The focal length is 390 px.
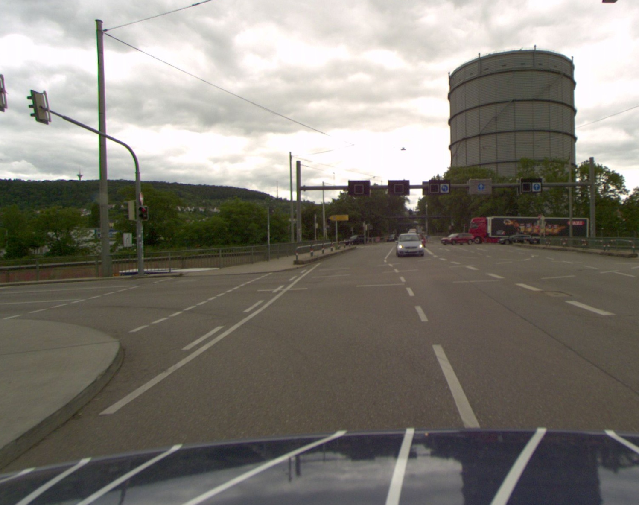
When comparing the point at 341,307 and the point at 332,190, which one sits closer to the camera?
the point at 341,307

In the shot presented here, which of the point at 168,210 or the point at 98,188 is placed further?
the point at 168,210

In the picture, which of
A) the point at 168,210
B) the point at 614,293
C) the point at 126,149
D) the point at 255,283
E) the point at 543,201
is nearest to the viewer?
the point at 614,293

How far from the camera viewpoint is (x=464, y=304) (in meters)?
8.62

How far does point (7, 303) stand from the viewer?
1507 cm

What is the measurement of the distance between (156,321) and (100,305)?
4.04m

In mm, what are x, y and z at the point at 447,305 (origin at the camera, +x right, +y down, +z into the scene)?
(3008, 1246, 8668)

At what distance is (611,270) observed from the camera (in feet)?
44.7

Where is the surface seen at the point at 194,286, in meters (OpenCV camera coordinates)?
(-4.35, 1.23, 16.00)

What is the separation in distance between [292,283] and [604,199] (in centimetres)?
5813

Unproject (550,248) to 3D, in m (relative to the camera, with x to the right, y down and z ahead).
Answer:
(20.20, -0.28, 30.51)

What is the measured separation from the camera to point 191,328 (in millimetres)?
8544

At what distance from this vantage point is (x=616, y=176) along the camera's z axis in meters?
50.4

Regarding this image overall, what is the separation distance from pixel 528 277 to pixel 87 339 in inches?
480

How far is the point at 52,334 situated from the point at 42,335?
0.13 meters

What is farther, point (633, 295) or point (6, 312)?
point (6, 312)

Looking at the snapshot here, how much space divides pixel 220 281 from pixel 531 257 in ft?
57.0

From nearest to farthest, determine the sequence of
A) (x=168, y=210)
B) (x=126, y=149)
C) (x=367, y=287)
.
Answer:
1. (x=367, y=287)
2. (x=126, y=149)
3. (x=168, y=210)

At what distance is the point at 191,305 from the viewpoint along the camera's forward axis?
1139 cm

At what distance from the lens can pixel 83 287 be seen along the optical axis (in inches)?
721

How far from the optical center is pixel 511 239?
46.5 m

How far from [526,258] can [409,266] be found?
28.1ft

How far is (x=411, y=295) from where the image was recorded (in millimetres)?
10797
